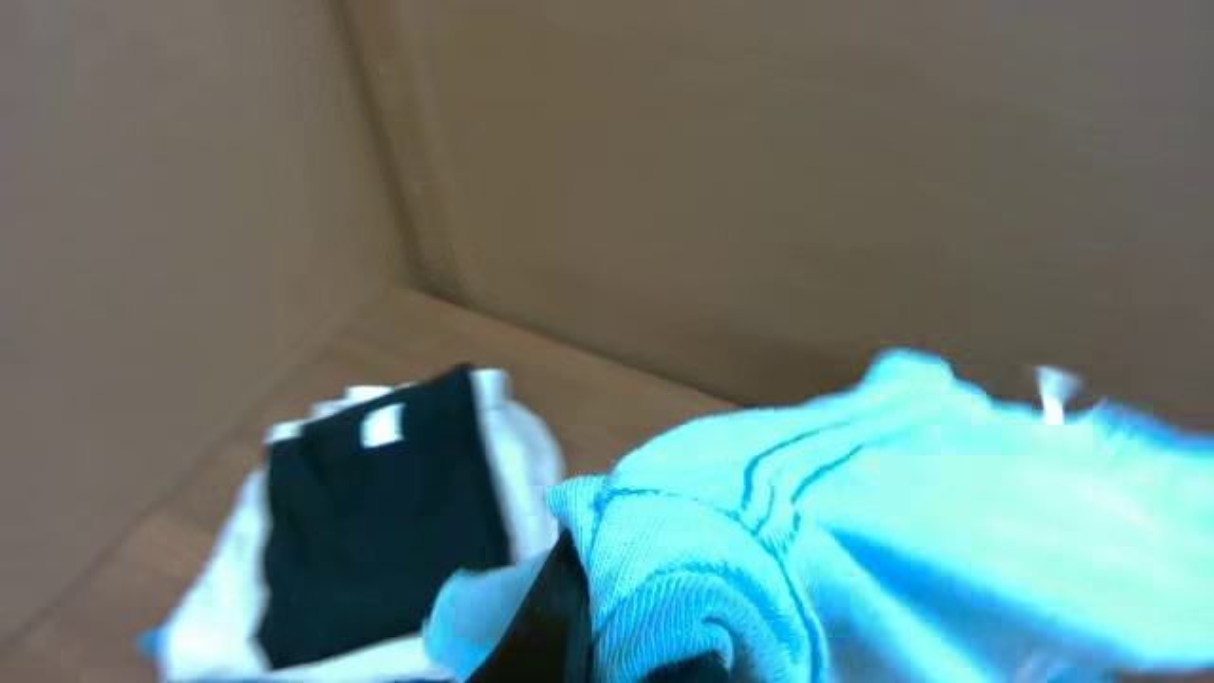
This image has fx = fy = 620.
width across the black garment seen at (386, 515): 17.4 cm
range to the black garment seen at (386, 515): 48.9 cm
